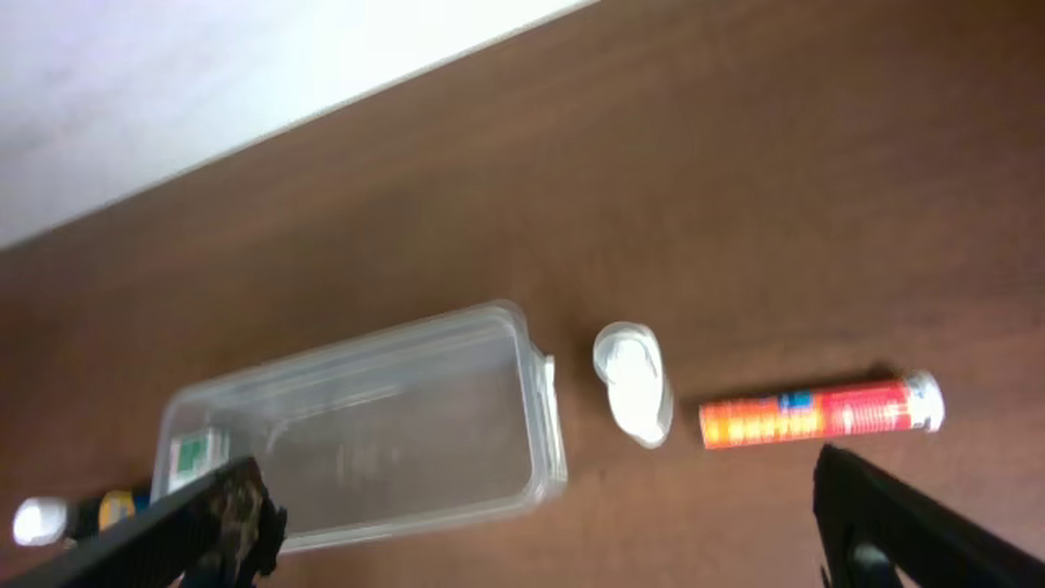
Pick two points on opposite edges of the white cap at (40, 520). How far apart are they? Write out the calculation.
True size ≈ 3.6 cm
Edges: (40, 498), (40, 544)
Size in the image = 544 − 498 = 46 px
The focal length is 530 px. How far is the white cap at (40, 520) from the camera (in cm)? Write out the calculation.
Depth = focal length × true size / size in the image = 530 × 3.6 / 46 = 41.5 cm
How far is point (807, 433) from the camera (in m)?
0.34
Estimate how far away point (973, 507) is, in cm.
31.1
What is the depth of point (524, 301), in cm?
46.5
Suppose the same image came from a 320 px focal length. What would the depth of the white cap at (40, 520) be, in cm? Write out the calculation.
Depth = focal length × true size / size in the image = 320 × 3.6 / 46 = 25.0 cm
